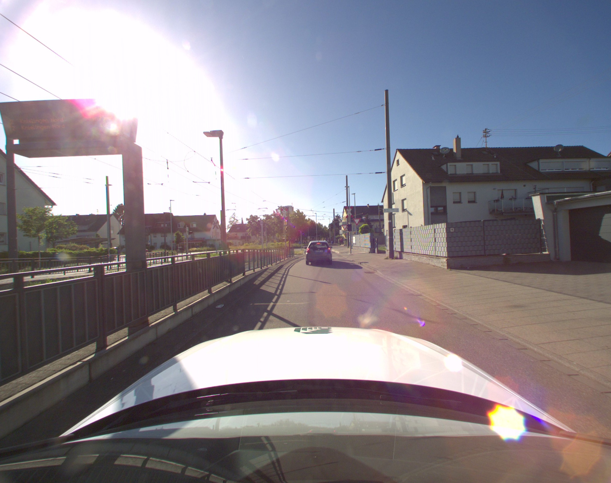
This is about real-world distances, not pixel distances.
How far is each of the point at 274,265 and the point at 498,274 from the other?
1054cm

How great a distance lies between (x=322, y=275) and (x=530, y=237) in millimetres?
9020

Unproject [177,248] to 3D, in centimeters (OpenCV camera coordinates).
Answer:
(-3734, 232, 6456)

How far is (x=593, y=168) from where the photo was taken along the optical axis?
77.4 feet

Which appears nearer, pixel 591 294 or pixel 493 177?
pixel 591 294

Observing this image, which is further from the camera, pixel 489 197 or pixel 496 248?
pixel 489 197

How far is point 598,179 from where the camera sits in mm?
22440

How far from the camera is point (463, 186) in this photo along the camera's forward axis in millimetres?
22112

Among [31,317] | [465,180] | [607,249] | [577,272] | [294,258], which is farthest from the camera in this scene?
[465,180]

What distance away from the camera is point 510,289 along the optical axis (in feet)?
18.8

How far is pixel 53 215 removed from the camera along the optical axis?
17420 mm

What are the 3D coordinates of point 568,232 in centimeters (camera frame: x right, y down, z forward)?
(1072, -31, 948)

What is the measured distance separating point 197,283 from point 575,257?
45.8ft

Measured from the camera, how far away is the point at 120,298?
2.97 meters

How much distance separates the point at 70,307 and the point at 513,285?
8724 millimetres

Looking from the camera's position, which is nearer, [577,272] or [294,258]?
[577,272]

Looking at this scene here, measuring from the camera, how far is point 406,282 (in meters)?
7.95

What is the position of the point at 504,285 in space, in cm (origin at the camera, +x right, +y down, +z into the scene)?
(529, 121, 621)

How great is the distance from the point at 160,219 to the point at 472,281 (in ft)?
265

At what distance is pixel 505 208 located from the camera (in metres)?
22.5

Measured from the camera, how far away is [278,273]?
1071 cm

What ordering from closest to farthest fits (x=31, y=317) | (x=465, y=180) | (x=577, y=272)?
(x=31, y=317), (x=577, y=272), (x=465, y=180)

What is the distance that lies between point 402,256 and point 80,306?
14.4m
